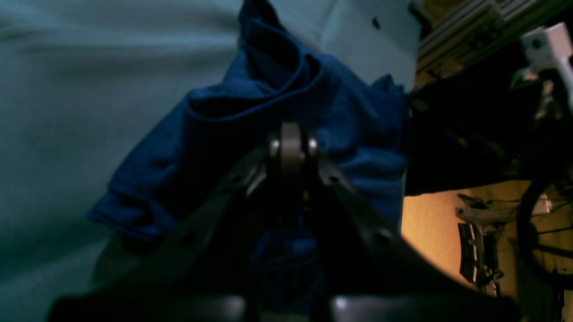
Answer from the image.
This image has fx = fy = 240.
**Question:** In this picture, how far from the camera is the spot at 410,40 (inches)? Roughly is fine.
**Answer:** That's 17 inches.

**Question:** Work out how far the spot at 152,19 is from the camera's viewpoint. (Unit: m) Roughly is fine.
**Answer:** Its depth is about 0.19 metres.

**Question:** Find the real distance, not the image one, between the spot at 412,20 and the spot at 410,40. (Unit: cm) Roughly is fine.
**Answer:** My estimate is 6 centimetres.

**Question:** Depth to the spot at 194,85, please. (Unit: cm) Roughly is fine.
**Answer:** The depth is 19 centimetres.

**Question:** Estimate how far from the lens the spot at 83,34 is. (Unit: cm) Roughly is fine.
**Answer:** 16 centimetres or so.

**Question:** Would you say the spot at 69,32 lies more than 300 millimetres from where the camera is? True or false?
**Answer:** false

